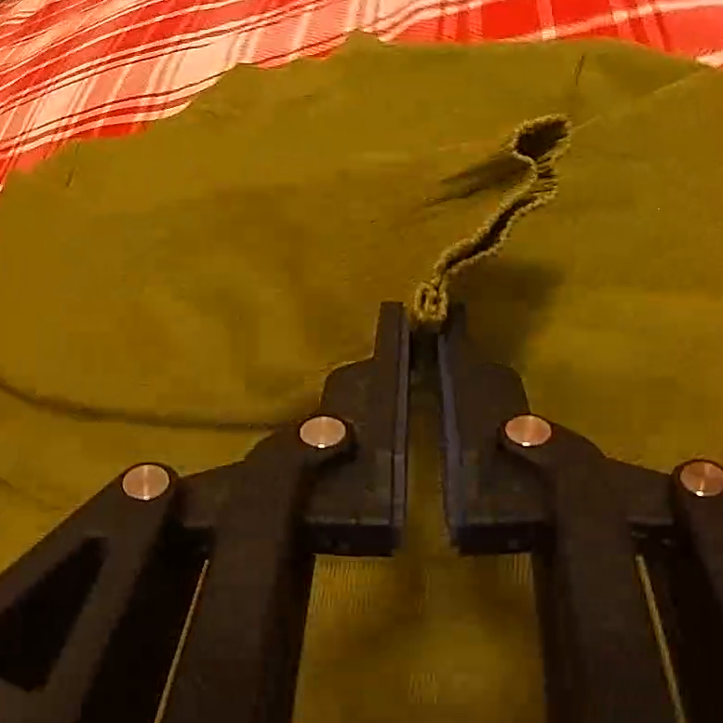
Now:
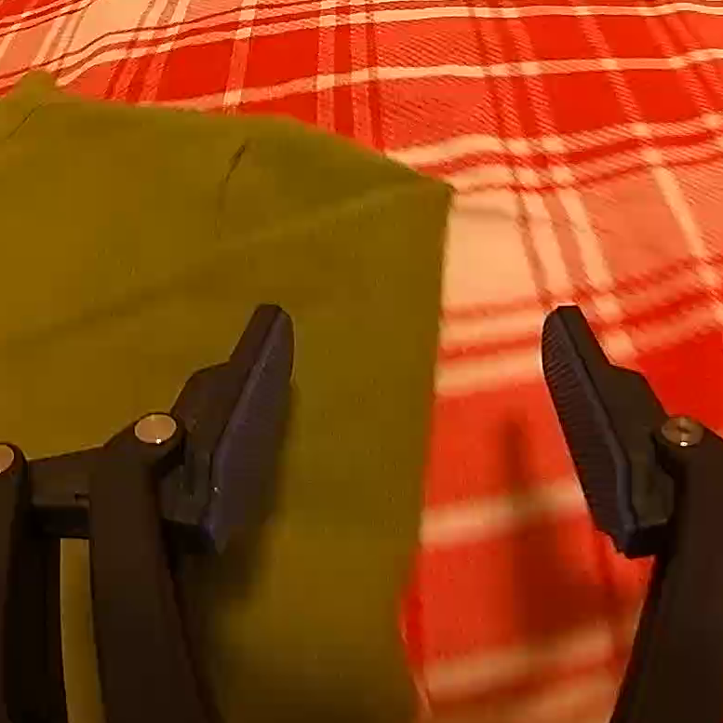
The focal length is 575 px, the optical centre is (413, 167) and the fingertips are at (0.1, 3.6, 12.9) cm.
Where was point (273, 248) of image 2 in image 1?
[616, 125]
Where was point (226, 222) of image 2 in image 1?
[579, 111]
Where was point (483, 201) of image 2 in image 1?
out of view
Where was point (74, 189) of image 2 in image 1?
[439, 108]
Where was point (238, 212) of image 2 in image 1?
[590, 103]
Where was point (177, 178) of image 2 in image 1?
[532, 87]
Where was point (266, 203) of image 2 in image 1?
[606, 96]
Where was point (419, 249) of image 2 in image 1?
out of view
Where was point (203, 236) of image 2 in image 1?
[563, 122]
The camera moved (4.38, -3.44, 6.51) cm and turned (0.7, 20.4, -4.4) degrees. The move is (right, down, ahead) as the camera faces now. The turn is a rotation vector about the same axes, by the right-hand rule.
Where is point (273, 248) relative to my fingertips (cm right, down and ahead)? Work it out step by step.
Same point in image 1: (616, 125)
Lens distortion: too large to triangulate
Depth ≈ 16.1 cm
Right of the camera = (x − centre x) × depth ÷ focal length = (273 − 413) × 16.1 ÷ 575 = -3.9 cm
Down from the camera = (y − centre y) × depth ÷ focal length = (248 − 167) × 16.1 ÷ 575 = 2.3 cm
Offset = (right, down, depth) − fingertips = (-3.9, 2.3, 16.1) − (0.1, 3.6, 12.9) = (-4.0, -1.3, 3.2) cm
Between the fingers? no
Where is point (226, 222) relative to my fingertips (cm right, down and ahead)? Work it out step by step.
Same point in image 1: (579, 111)
Lens distortion: too large to triangulate
Depth ≈ 16.8 cm
Right of the camera ≈ -5.7 cm
Down from the camera ≈ 1.7 cm
Offset = (right, down, depth) − fingertips = (-5.7, 1.7, 16.8) − (0.1, 3.6, 12.9) = (-5.8, -1.9, 3.9) cm
Between the fingers? no
